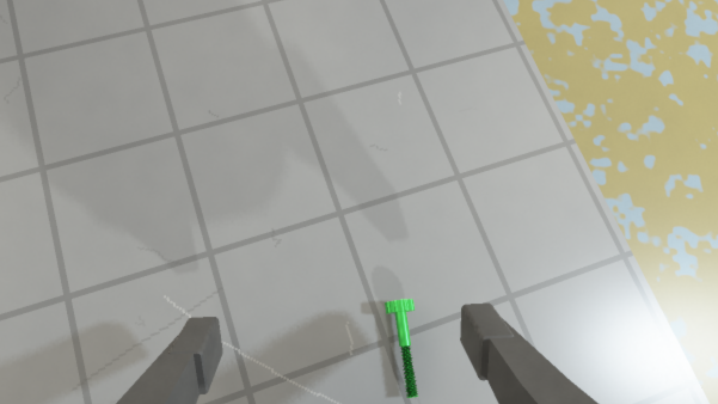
Tell me the gap between the fingertips and the bolt. I need it in centimetres.
3.0 centimeters
Tell me the gap between the fingertips and the surface at x=239, y=377. I need it in centimetres.
4.3 centimeters
Tell me the gap between the fingertips and the surface at x=541, y=210. I need it in centimetres.
9.4 centimeters
Tell me the gap between the fingertips and the surface at x=703, y=65. I need it in centimetres.
19.9 centimeters
